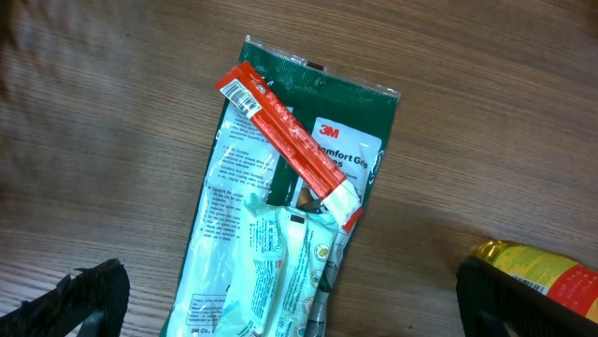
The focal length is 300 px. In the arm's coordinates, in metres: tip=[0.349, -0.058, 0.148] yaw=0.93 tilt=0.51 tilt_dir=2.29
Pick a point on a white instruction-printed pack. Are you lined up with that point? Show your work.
White instruction-printed pack: at (254, 251)
Where the gripper would land: (278, 223)
Gap right in the image ≈ -0.016 m
Gap up in the image ≈ -0.020 m
Image right, in the arm's axes = (cos(yaw), sin(yaw)) = (cos(0.93), sin(0.93)) = (0.598, 0.802)
Image up, in the arm's axes = (-sin(yaw), cos(yaw)) = (-0.802, 0.598)
Move = gap right × image right + gap up × image up = -0.016 × (0.598, 0.802) + (-0.020) × (-0.802, 0.598) = (0.006, -0.025) m
New position = tip + move = (0.349, -0.058) + (0.006, -0.025) = (0.355, -0.083) m
Distance to move = √(0.006² + (-0.025)²) = 0.026 m
Lined up (within 0.02 m)? 0.026 ≥ 0.02, so no
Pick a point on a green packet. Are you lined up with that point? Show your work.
Green packet: at (343, 109)
Where the gripper would land: (278, 223)
Gap right in the image ≈ 0.055 m
Gap up in the image ≈ 0.091 m
Image right, in the arm's axes = (cos(yaw), sin(yaw)) = (cos(0.93), sin(0.93)) = (0.598, 0.802)
Image up, in the arm's axes = (-sin(yaw), cos(yaw)) = (-0.802, 0.598)
Move = gap right × image right + gap up × image up = 0.055 × (0.598, 0.802) + 0.091 × (-0.802, 0.598) = (-0.040, 0.099) m
New position = tip + move = (0.349, -0.058) + (-0.040, 0.099) = (0.309, 0.041) m
Distance to move = √((-0.040)² + 0.099²) = 0.107 m
Lined up (within 0.02 m)? 0.107 ≥ 0.02, so no
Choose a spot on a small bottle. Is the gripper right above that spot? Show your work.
Small bottle: at (555, 275)
Where the gripper would land: (278, 223)
Gap right in the image ≈ 0.195 m
Gap up in the image ≈ -0.036 m
Image right, in the arm's axes = (cos(yaw), sin(yaw)) = (cos(0.93), sin(0.93)) = (0.598, 0.802)
Image up, in the arm's axes = (-sin(yaw), cos(yaw)) = (-0.802, 0.598)
Move = gap right × image right + gap up × image up = 0.195 × (0.598, 0.802) + (-0.036) × (-0.802, 0.598) = (0.145, 0.135) m
New position = tip + move = (0.349, -0.058) + (0.145, 0.135) = (0.494, 0.077) m
Distance to move = √(0.145² + 0.135²) = 0.198 m
Lined up (within 0.02 m)? 0.198 ≥ 0.02, so no
